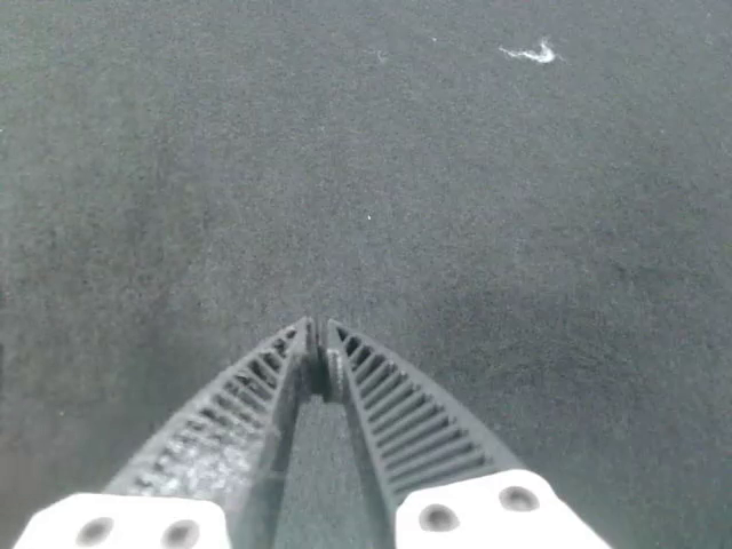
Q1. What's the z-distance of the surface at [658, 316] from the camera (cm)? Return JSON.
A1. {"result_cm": 18.5}

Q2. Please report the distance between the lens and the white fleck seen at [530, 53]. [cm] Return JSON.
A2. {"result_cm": 23.4}

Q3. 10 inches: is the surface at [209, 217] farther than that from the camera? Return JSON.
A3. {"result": false}

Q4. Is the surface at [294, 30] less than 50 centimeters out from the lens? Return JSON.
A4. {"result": true}

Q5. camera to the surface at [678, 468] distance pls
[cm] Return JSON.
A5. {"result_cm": 16.6}

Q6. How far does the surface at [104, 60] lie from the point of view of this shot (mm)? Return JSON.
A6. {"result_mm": 249}

